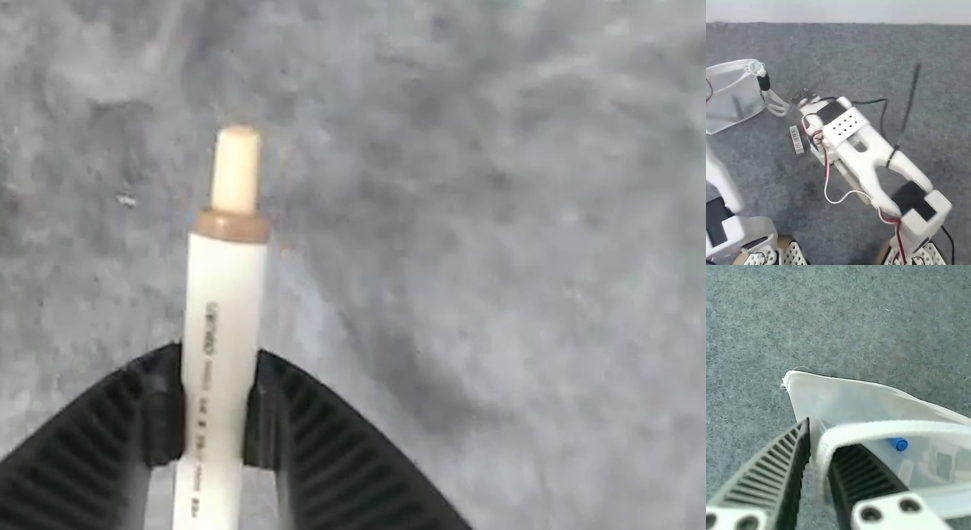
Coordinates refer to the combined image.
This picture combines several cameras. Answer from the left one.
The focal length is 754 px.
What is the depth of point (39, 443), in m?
0.103
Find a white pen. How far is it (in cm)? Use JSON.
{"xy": [215, 317], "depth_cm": 12.1}
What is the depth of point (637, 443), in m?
0.190
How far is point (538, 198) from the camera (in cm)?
16.2
